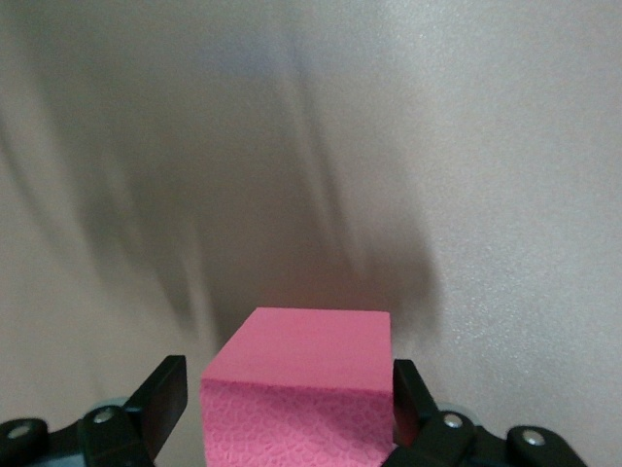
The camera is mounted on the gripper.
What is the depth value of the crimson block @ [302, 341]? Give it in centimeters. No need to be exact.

about 14 centimeters

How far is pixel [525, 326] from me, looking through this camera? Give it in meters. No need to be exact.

about 0.16 meters

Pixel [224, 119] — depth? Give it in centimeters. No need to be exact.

about 16 centimeters

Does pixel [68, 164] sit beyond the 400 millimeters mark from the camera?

no

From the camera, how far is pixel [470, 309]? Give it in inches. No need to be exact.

about 6 inches

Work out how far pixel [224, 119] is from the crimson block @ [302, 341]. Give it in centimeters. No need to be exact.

about 10 centimeters

